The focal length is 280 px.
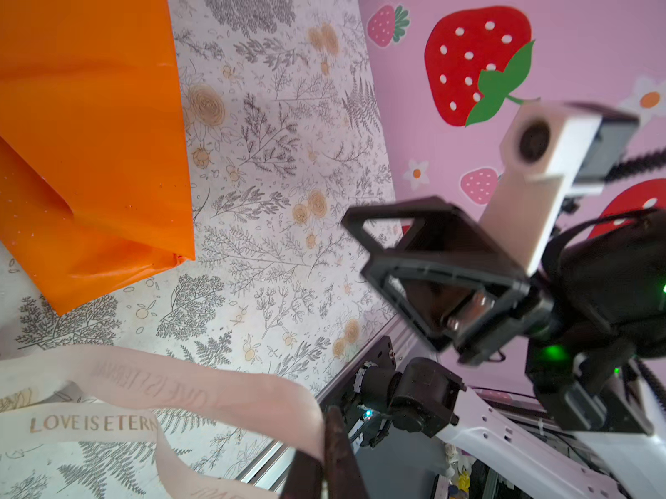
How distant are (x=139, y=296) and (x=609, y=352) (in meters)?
0.38

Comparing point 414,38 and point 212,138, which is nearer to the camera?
point 212,138

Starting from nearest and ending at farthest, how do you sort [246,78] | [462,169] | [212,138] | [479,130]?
[212,138] < [246,78] < [479,130] < [462,169]

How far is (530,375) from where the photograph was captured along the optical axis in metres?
0.23

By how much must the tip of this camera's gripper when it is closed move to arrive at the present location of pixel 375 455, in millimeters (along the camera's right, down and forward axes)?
(77, 286, 387)

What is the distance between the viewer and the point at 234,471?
0.959 feet

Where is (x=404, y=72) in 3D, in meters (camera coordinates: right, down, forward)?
(0.147, -0.339, 0.594)

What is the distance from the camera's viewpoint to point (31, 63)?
0.18 metres

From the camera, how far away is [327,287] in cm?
42.5

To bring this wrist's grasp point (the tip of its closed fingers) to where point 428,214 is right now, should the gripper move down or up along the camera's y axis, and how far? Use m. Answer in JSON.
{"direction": "up", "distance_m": 0.077}

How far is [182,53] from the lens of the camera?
289 millimetres

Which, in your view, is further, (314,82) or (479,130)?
(479,130)

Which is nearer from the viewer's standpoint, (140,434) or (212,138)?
(140,434)

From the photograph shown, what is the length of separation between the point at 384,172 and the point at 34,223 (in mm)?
515

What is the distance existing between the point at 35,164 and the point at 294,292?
26.7 centimetres

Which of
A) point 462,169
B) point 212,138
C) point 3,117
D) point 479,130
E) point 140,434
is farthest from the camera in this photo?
point 462,169

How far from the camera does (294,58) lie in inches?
16.07

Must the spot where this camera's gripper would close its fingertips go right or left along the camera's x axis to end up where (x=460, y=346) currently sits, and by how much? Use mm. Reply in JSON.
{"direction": "right", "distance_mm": 85}

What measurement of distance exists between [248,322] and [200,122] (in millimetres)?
211

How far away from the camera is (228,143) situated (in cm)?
31.9

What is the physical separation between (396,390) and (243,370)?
219 mm

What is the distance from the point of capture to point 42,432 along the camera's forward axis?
0.590 ft

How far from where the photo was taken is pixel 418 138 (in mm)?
610

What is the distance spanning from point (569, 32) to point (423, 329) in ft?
1.72

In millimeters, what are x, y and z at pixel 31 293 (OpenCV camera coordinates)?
(-216, 30, 192)

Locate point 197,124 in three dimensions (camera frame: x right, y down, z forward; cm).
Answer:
(-14.2, -12.2, 29.4)

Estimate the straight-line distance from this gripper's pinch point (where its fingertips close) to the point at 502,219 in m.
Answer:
0.16
